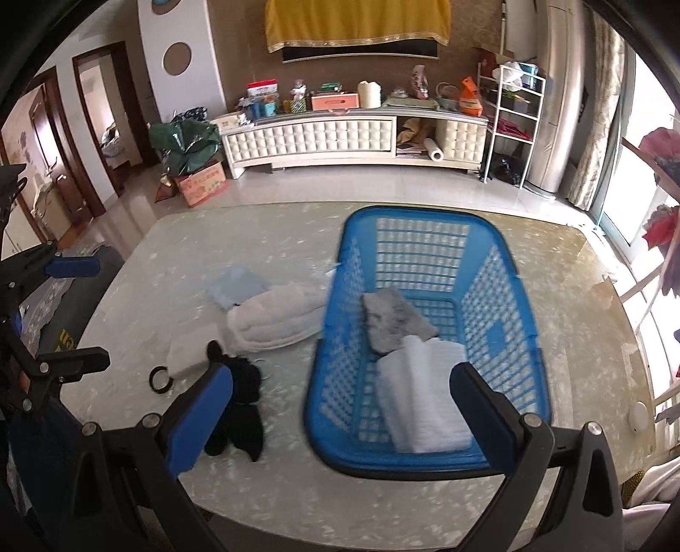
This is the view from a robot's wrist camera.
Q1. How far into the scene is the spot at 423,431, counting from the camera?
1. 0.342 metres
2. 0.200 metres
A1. 2

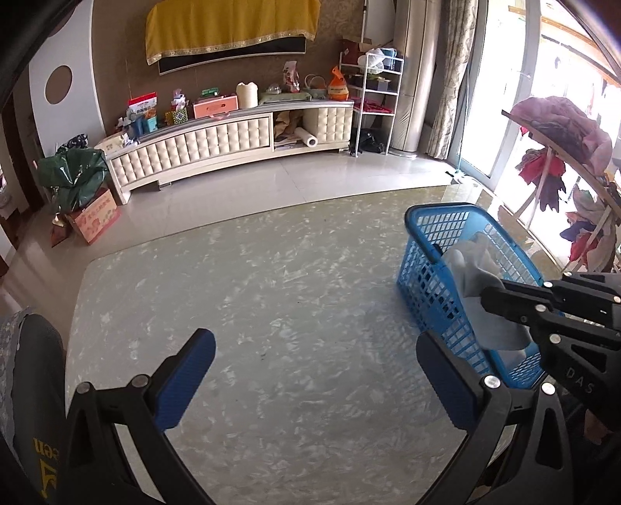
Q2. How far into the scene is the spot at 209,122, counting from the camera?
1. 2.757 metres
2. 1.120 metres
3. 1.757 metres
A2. 2

